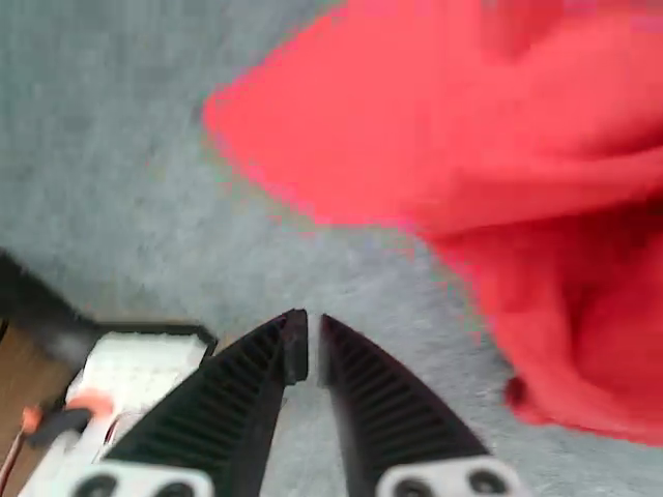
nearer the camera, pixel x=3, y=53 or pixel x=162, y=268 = pixel x=3, y=53
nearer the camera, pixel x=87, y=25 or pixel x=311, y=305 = pixel x=87, y=25
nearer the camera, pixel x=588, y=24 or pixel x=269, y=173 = pixel x=588, y=24
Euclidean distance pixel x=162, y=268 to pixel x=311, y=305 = 0.071 m
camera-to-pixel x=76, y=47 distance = 0.162 m
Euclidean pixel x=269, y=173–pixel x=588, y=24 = 0.117 m
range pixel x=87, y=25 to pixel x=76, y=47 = 0.009 m
